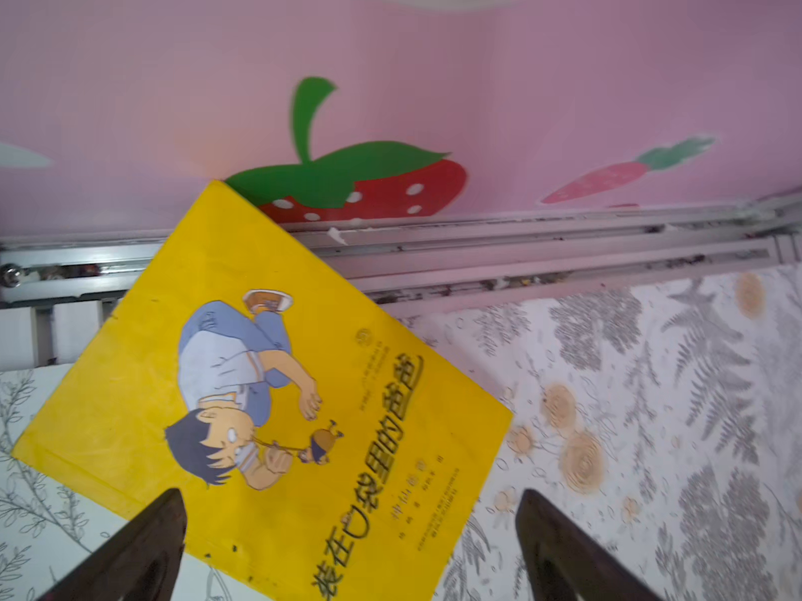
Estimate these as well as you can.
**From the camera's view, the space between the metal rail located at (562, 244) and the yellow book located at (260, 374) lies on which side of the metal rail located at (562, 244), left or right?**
left

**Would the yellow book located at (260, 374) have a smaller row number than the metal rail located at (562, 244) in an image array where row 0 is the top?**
no

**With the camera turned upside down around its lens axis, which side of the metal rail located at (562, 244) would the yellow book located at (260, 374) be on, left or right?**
right

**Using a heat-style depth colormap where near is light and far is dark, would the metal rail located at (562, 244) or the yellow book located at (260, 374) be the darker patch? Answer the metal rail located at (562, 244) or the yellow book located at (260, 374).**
the metal rail

